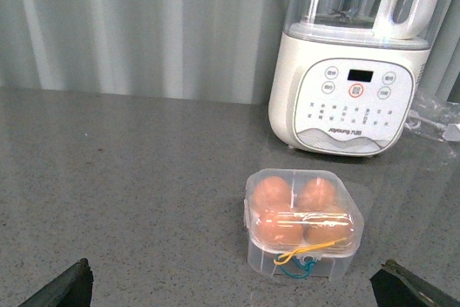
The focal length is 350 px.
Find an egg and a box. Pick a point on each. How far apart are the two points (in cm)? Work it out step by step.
Egg: pixel (318, 194), depth: about 34.2 cm
Box: pixel (302, 218), depth: about 30.0 cm
Gap across the image: about 3.5 cm
Depth gap = 34.2 - 30.0 = 4.2 cm
Straight-line distance = sqrt(gap across the image^2 + depth gap^2) = sqrt(3.5^2 + 4.2^2) = 5.5 cm
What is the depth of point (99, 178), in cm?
45.4
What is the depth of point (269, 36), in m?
0.683
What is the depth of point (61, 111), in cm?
66.8
